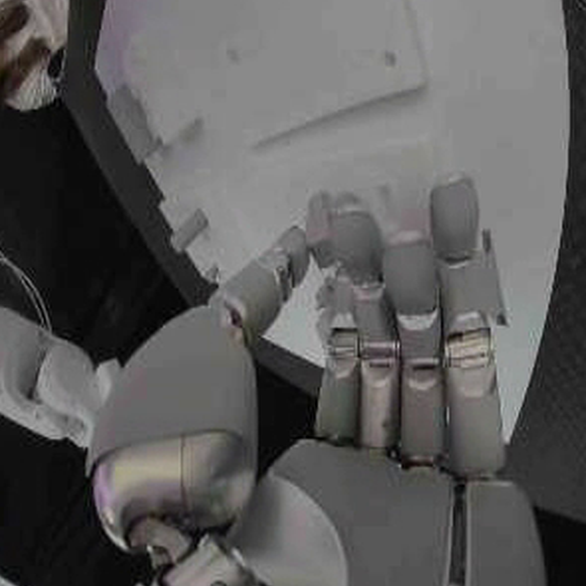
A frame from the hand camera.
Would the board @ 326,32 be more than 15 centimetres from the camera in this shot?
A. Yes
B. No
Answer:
B. No
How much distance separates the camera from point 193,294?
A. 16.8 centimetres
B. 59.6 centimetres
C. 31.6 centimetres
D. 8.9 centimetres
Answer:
B. 59.6 centimetres
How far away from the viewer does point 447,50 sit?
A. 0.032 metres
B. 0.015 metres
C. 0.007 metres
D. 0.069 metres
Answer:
D. 0.069 metres
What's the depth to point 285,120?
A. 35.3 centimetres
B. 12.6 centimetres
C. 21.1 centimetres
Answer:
B. 12.6 centimetres
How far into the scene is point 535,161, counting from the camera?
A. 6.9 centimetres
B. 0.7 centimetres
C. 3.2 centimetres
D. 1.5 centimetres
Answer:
A. 6.9 centimetres
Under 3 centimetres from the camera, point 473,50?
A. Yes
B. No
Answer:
B. No
